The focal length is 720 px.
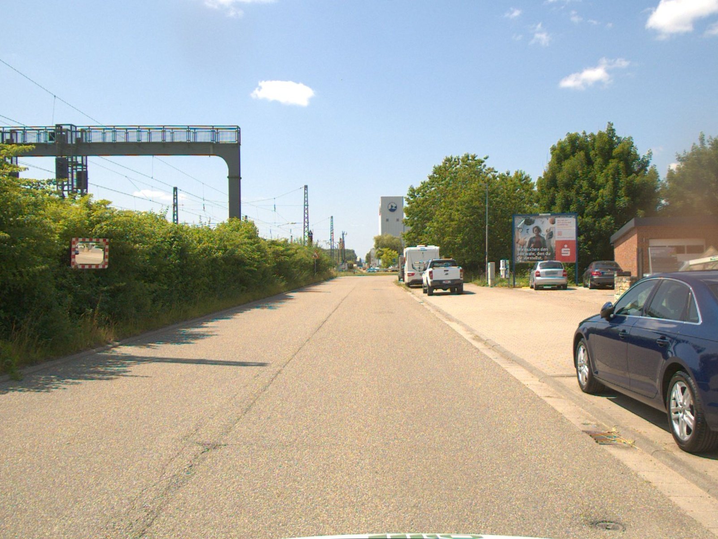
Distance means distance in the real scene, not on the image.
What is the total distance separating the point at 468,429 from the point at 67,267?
10079 mm

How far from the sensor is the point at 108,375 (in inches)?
395

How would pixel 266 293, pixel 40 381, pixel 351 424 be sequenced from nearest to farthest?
1. pixel 351 424
2. pixel 40 381
3. pixel 266 293

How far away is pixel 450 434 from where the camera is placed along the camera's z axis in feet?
22.0

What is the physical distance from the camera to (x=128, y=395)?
8.48 m

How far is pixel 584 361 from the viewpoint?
29.4 feet

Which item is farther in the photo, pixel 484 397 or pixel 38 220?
pixel 38 220

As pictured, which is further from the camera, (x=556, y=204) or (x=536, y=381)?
(x=556, y=204)

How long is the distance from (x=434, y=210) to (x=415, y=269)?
33.5ft

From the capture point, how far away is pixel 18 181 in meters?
10.7

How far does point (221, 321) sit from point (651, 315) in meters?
14.1

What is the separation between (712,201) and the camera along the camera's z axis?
43239 millimetres

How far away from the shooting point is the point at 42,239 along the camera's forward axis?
11.7m

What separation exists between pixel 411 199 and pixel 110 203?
4783cm

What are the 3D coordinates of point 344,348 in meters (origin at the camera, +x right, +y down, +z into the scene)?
(-0.26, 1.39, 13.46)

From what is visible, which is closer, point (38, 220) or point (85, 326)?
point (38, 220)

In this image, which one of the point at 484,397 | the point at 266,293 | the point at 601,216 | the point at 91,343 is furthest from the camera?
the point at 601,216

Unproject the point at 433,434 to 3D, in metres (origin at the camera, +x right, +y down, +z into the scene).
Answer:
(0.68, 1.42, 6.53)

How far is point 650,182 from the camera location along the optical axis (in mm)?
42280

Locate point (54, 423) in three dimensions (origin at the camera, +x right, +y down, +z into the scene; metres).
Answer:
(-2.91, 1.40, 7.05)

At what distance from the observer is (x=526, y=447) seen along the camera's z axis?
20.0 ft

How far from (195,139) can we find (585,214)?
24589mm

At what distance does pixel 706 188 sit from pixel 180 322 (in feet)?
121
